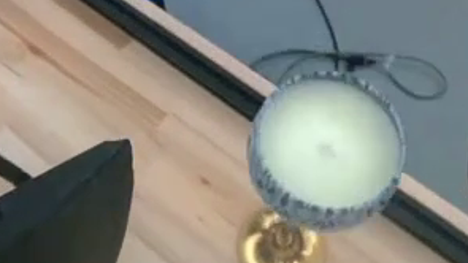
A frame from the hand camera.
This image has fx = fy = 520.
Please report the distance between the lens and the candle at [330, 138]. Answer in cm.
20.1 cm

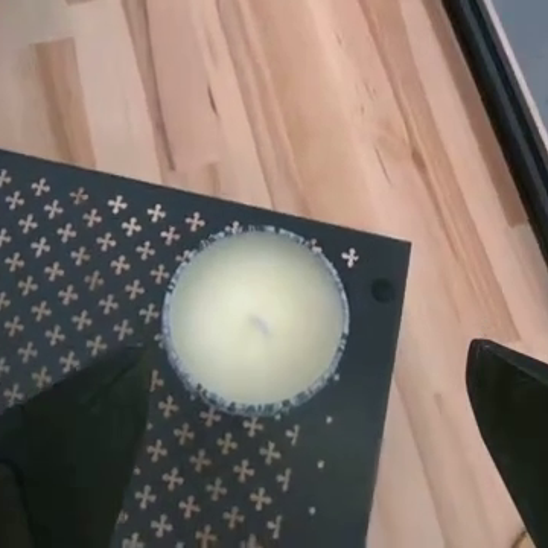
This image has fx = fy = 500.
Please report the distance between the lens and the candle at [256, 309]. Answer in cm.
15.9 cm

